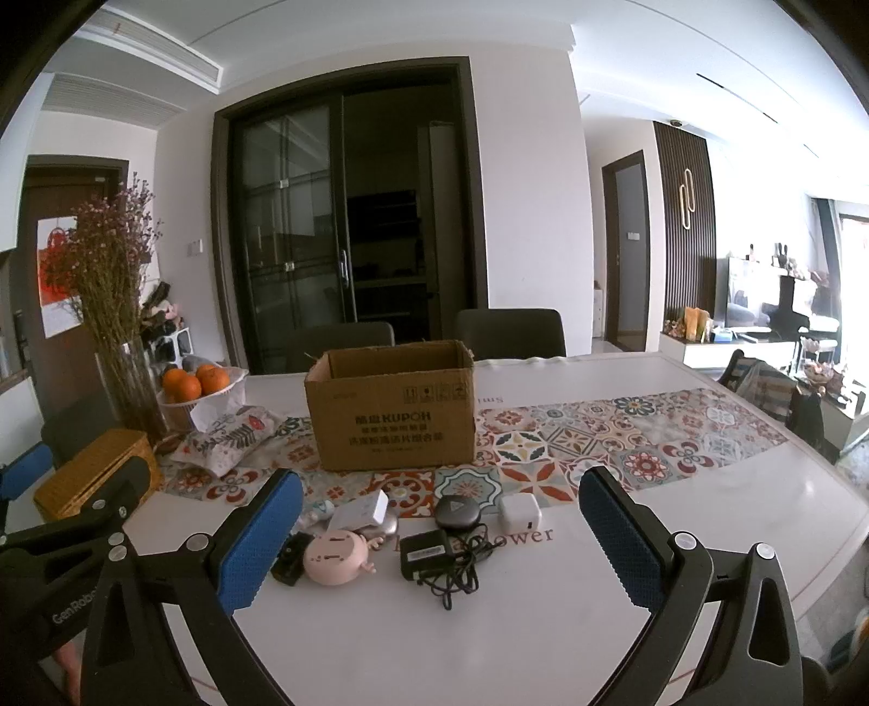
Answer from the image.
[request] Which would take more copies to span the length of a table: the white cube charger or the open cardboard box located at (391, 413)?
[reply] the white cube charger
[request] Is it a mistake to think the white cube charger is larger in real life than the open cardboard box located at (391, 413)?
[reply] yes
